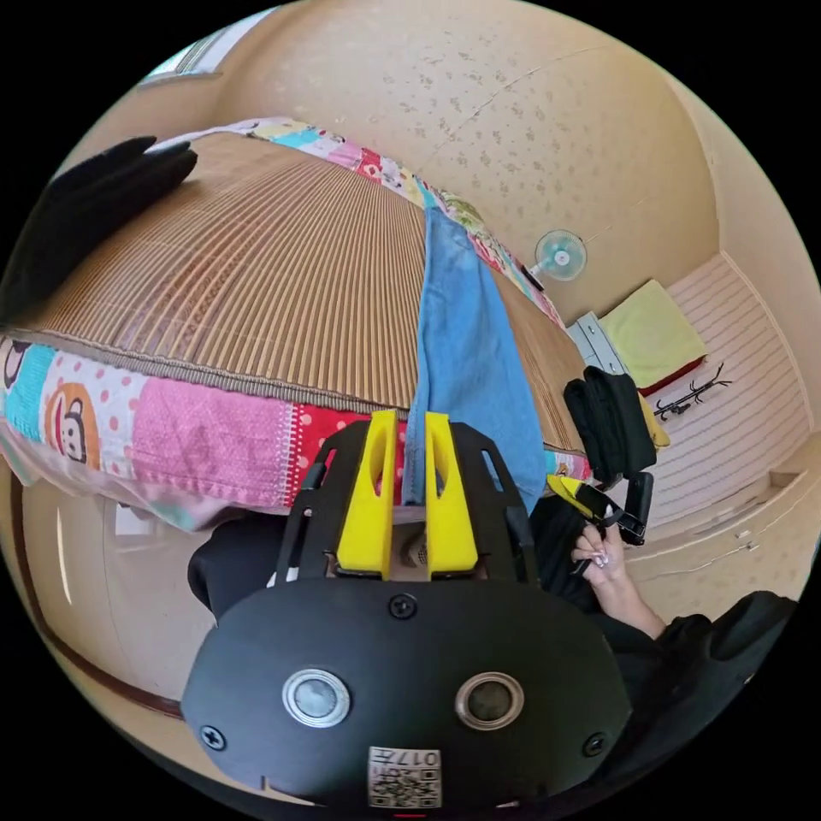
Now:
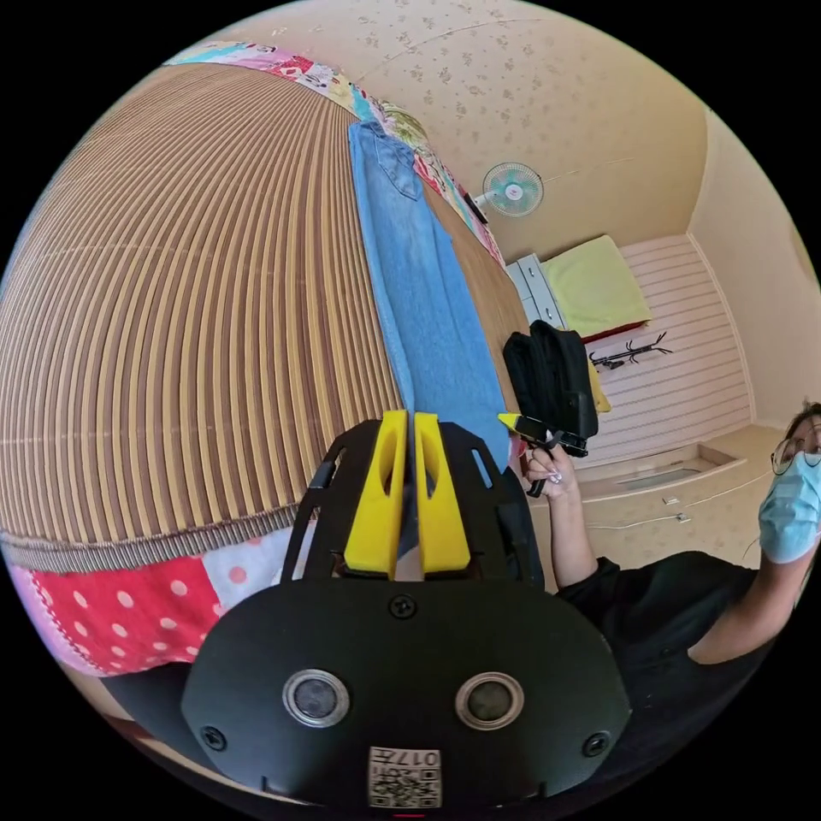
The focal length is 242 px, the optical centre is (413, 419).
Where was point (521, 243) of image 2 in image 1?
[577, 304]
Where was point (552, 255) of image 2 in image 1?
[608, 310]
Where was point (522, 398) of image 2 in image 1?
[584, 433]
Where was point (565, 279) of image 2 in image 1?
[623, 331]
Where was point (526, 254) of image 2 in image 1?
[584, 313]
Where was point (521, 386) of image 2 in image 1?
[581, 423]
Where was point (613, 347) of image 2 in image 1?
[678, 392]
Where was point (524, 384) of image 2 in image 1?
[584, 420]
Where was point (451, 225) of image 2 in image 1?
[513, 300]
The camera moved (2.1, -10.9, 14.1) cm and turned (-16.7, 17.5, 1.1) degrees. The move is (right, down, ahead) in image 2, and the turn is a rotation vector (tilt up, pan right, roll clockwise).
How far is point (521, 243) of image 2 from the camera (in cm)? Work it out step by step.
Same point in image 1: (577, 304)
Lens distortion: too large to triangulate
Depth ≈ 161.1 cm
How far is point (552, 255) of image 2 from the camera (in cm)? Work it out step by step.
Same point in image 1: (608, 310)
Lens distortion: too large to triangulate
Depth ≈ 174.5 cm
